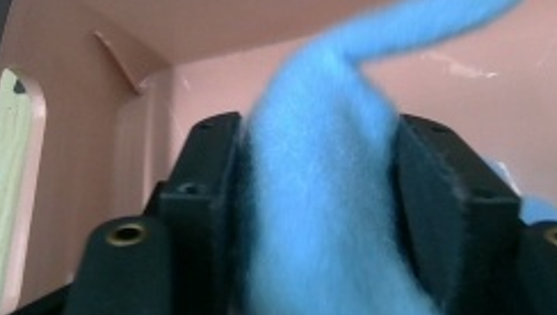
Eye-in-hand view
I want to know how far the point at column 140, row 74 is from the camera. 23.6 cm
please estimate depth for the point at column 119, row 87 23.0 cm
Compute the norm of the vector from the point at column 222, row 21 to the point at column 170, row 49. 3.0 cm
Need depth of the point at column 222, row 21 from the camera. 22.5 cm
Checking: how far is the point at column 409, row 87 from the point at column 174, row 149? 10.9 cm
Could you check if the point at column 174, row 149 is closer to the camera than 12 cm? No
